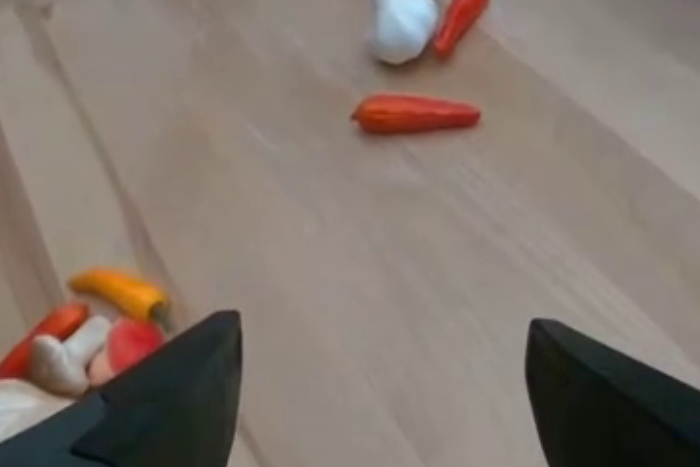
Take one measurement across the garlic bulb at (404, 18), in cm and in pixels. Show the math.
Real span: about 2.8 cm
Edge pixels: (375, 19), (435, 18)
Span in pixels = sqrt((435 - 375)^2 + (19 - 18)^2) = 60 px
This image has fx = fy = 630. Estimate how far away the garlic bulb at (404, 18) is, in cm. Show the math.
Distance = focal length * real span / span in pixels = 630 * 2.8 / 60 = 29.4 cm
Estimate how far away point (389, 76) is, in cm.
30.6
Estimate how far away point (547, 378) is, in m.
0.097
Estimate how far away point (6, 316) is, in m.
0.289
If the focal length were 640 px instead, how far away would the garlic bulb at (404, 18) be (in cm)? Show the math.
Distance = focal length * real span / span in pixels = 640 * 2.8 / 60 = 29.9 cm
